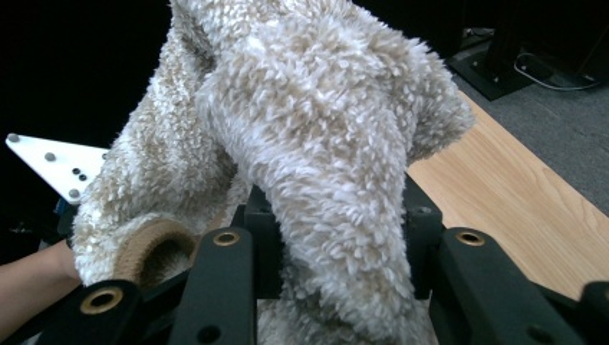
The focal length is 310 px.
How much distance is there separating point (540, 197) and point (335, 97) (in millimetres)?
449

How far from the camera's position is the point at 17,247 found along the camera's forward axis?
3.823ft

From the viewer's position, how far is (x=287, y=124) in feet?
0.24

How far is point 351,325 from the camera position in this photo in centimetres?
6.9

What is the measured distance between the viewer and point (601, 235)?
36.1 centimetres

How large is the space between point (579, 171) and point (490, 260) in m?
1.36

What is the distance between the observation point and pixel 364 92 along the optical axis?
74 mm

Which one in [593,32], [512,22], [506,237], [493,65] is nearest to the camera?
[506,237]

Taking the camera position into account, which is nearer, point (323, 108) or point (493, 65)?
point (323, 108)

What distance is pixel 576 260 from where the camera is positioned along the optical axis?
35.1cm

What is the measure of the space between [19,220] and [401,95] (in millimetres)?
1516

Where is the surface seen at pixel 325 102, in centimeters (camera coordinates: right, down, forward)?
(0.5, -1.6, 7.2)

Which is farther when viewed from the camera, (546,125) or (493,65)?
(493,65)

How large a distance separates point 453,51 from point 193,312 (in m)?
1.56

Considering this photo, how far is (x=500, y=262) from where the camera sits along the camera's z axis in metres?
0.06

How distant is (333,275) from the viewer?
68 millimetres

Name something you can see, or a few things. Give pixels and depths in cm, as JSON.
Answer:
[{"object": "cloth", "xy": [309, 144], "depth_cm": 7.2}]

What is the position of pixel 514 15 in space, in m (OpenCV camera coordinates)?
(0.804, -0.598, 1.179)
